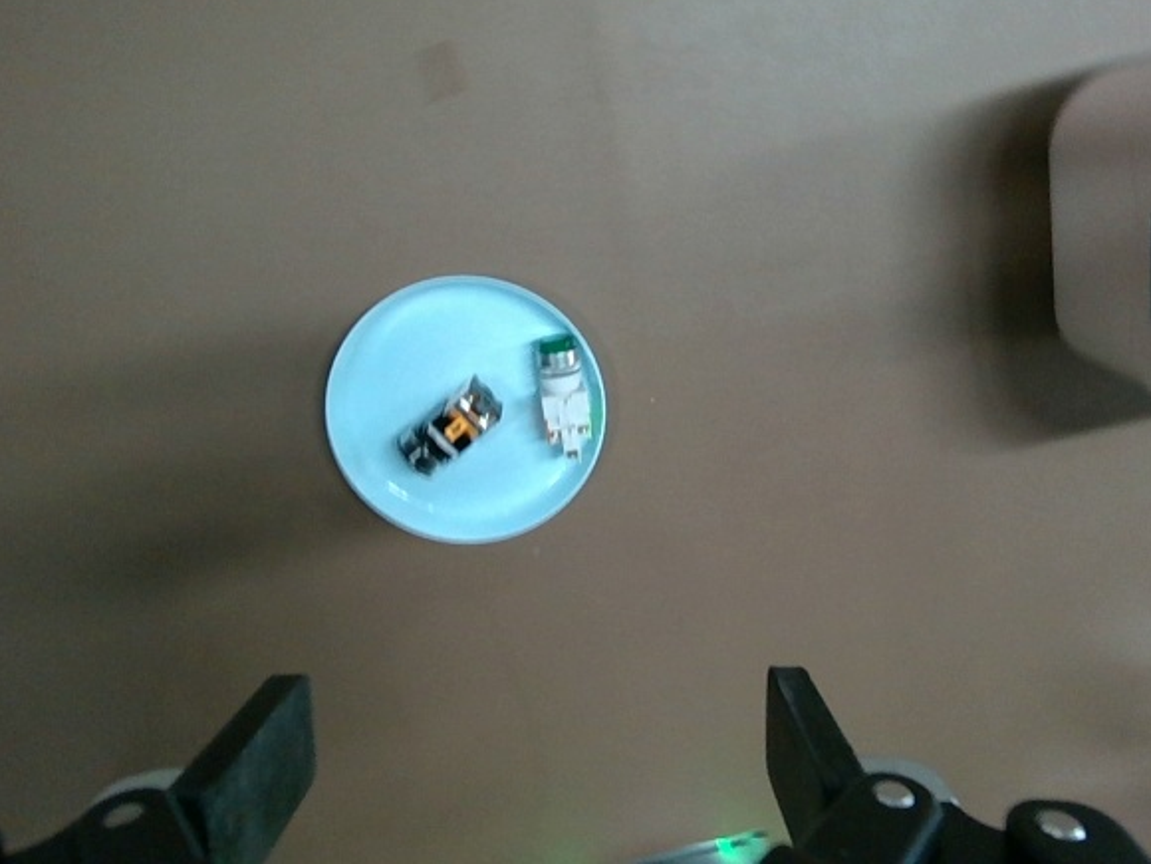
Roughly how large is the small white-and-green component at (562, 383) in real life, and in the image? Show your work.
Physical size ≈ 8.1 cm
Opposite edges: (554, 335), (575, 457)
Size in the image = √((575 - 554)² + (457 - 335)²) = 124 px
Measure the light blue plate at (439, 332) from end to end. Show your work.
Physical size ≈ 18.5 cm
Opposite edges: (326, 410), (604, 410)
Size in the image = 604 - 326 = 278 px
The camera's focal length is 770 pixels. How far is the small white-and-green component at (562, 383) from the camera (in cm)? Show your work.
Distance = focal length × physical size / size in the image = 770 × 8.1 / 124 = 50.3 cm
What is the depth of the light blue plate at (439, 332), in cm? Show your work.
Distance = focal length × physical size / size in the image = 770 × 18.5 / 278 = 51.2 cm
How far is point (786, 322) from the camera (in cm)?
53.1
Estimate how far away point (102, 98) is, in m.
0.453
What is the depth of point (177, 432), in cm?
51.4
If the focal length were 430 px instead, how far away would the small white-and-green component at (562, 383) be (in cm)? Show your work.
Distance = focal length × physical size / size in the image = 430 × 8.1 / 124 = 28.1 cm
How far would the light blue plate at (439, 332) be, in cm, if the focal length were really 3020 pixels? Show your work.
Distance = focal length × physical size / size in the image = 3020 × 18.5 / 278 = 201.0 cm
